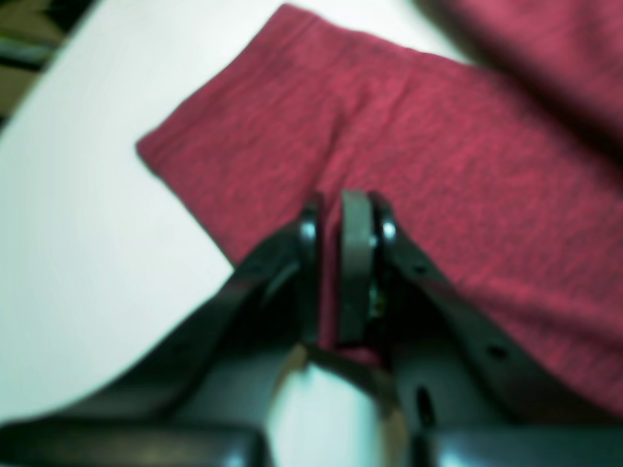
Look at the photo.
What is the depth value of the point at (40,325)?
13.9 cm from the camera.
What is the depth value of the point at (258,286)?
7.8 cm from the camera.
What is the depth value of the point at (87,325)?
13.2 cm from the camera.
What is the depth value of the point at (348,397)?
9.7 cm from the camera.
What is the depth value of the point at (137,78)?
17.9 cm from the camera.
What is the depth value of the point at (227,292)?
7.7 cm from the camera.
